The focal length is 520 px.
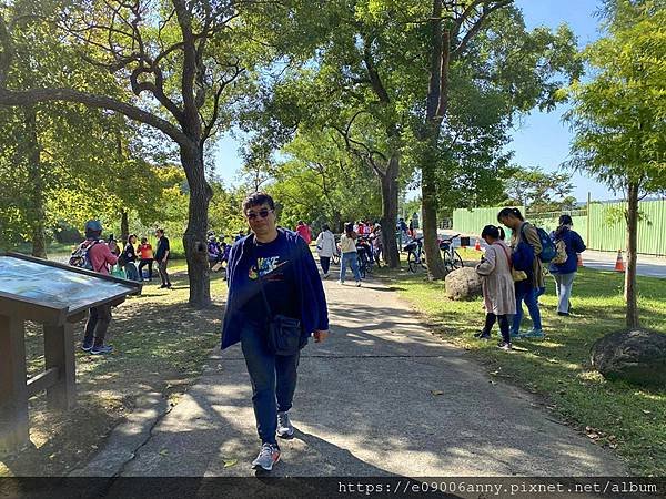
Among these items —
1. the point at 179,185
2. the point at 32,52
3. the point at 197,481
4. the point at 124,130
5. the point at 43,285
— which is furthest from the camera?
the point at 179,185

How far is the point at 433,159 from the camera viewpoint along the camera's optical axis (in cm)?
1307

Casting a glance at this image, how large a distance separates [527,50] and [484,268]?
496 inches

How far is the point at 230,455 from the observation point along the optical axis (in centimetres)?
373

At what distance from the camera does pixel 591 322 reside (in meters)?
8.38

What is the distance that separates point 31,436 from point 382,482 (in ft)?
9.10

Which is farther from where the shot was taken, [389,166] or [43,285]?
[389,166]

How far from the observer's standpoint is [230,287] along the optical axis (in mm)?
3652

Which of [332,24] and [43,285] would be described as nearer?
[43,285]

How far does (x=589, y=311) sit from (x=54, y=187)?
1358 centimetres

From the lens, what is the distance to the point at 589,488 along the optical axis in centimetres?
327

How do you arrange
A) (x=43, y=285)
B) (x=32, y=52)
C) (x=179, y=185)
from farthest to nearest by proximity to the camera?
(x=179, y=185) > (x=32, y=52) > (x=43, y=285)

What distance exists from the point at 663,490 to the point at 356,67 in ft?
50.3

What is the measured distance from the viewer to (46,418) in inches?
175

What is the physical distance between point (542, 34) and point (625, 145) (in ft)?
40.8

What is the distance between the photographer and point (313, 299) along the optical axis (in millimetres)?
3641

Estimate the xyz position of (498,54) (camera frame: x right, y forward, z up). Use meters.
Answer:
(5.49, 17.38, 6.45)

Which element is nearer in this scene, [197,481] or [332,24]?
[197,481]

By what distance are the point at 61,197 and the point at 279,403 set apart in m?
16.9

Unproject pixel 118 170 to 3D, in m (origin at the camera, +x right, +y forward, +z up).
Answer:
(-6.76, 16.52, 2.50)

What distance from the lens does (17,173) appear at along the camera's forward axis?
13531 mm

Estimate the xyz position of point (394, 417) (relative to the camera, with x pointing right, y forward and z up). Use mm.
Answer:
(520, 4430, -1419)

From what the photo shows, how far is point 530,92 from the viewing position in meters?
16.7
